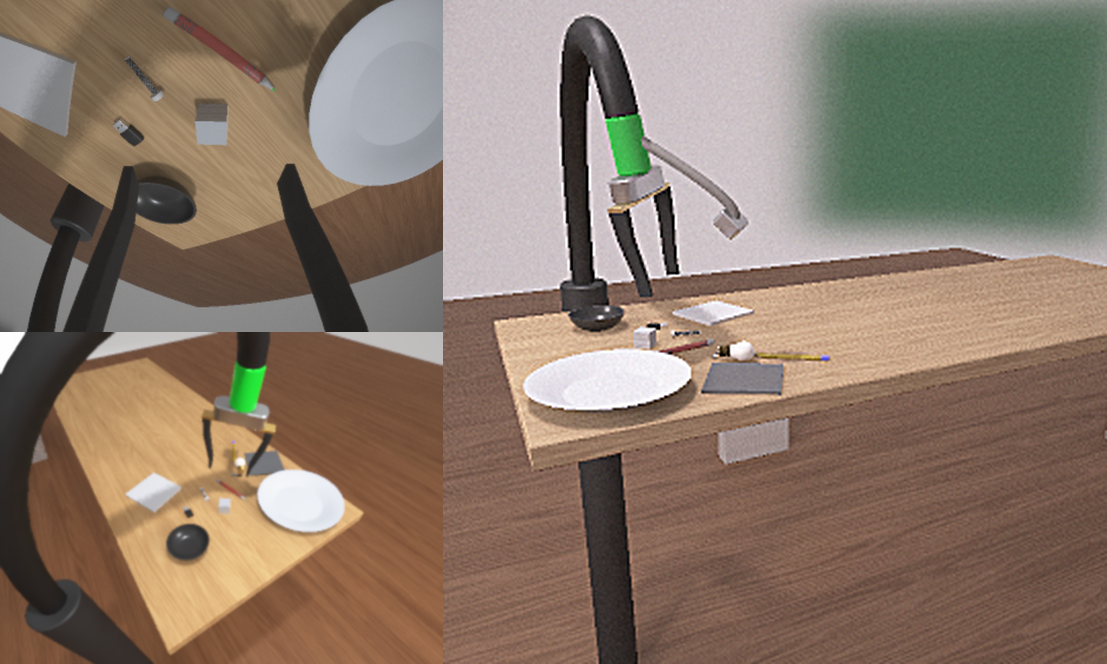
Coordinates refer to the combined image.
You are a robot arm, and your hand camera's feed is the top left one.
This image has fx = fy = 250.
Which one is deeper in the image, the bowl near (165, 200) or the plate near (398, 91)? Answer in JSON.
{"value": "bowl"}
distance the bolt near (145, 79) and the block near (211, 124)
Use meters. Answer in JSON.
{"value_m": 0.07}
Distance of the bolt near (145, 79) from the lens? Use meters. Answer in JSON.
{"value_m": 0.19}
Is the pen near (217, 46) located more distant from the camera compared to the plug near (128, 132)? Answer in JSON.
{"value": false}
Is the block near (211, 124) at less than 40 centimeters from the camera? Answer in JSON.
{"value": true}
